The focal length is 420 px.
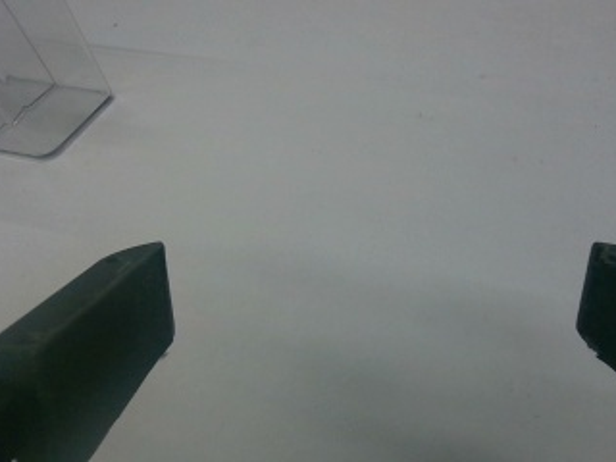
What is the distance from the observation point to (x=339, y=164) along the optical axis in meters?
0.199

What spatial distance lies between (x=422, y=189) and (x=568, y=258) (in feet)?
0.212

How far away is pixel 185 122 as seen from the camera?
0.752 feet

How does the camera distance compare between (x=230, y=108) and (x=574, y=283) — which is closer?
(x=574, y=283)

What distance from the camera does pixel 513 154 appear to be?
0.193 meters

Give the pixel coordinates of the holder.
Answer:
(4, 79)

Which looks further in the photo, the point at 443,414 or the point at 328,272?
the point at 328,272

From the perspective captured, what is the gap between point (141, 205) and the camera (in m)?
0.194

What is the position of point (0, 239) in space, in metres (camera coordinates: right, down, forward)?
(-0.133, 0.004, 0.189)

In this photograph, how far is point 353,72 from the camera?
0.809 feet

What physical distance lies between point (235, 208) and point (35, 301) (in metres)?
0.085

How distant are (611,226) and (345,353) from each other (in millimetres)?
122

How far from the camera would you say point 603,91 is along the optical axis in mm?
216

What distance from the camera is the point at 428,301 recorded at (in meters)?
0.151

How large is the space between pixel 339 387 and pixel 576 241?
0.363 ft

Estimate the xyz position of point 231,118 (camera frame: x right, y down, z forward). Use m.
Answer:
(-0.040, -0.061, 0.228)

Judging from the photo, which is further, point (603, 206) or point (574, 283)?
point (603, 206)

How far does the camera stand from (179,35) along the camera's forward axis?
0.291 meters
